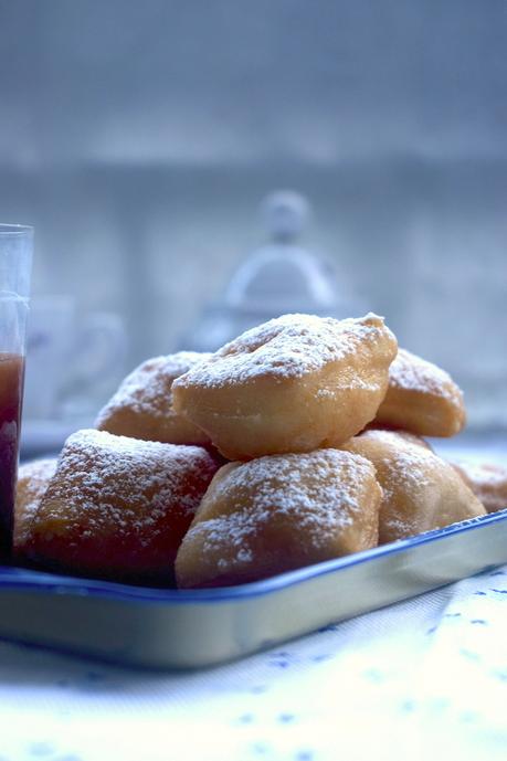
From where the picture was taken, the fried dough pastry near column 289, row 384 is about 24 in away.
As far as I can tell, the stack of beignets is 24 in from the camera.
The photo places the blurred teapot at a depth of 40 in.
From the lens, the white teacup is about 40 in away.
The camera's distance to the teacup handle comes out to 41 in.
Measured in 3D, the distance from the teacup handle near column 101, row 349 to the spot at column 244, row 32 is 10 in.
